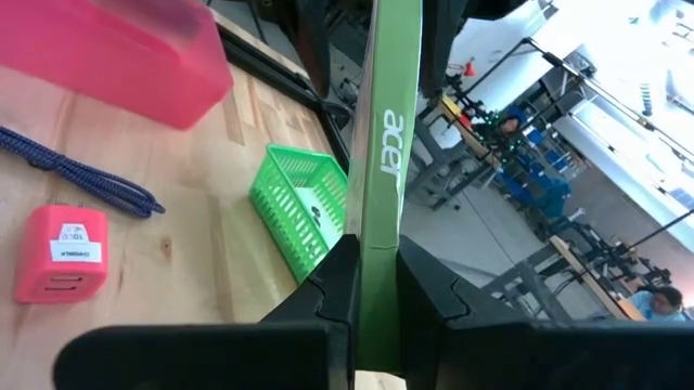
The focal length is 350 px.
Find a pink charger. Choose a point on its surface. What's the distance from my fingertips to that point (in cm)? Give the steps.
Where the fingertips would meet: at (379, 251), depth: about 10.9 cm
Pink charger: at (61, 274), depth: about 17.1 cm
Ahead = object depth - fingertip depth = 17.1 - 10.9 = 6.2 cm
Right of the fingertips: about -14.9 cm
Down from the fingertips: about 2.2 cm
Straight-line distance = sqrt(ahead^2 + right^2 + down^2) = sqrt(6.2^2 + (-14.9)^2 + 2.2^2) = 16.3 cm
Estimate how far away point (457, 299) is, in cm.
6.6
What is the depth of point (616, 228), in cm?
388.4
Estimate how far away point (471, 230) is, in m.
3.660
